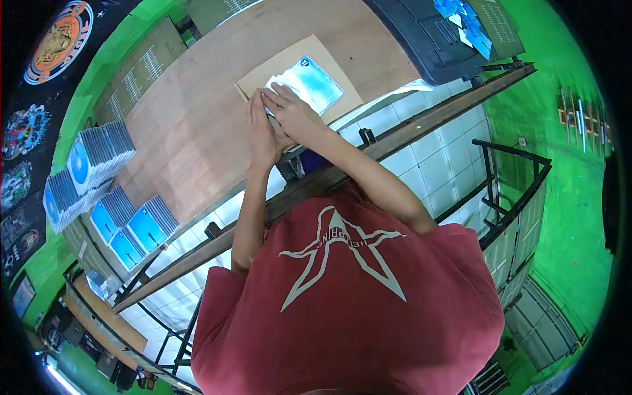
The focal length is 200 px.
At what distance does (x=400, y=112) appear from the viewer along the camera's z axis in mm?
1185

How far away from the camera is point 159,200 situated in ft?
1.60

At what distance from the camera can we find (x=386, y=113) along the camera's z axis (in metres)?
1.17

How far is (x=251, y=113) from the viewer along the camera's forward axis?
38.0cm

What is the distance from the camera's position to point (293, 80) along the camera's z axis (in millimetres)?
367

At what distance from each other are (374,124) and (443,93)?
2.338 feet

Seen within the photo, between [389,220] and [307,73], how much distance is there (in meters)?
0.34

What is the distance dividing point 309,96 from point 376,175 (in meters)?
0.21

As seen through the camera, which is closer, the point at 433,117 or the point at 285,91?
the point at 285,91

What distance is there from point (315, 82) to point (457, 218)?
184.8 cm

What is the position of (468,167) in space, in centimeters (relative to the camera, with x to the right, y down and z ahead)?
(143.4, -32.1, 139.1)

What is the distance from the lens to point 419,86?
44.1cm

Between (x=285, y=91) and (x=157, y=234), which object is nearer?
(x=285, y=91)

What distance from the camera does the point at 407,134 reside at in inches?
18.80

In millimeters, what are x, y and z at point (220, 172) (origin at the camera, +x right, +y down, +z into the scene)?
(-230, -80, 490)

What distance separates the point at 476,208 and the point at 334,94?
2.12 metres

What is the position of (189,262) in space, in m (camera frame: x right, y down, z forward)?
(-0.401, 0.200, 0.577)

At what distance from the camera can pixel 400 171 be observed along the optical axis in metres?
1.45

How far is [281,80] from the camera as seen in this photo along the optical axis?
0.37m

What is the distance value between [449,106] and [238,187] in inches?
25.64
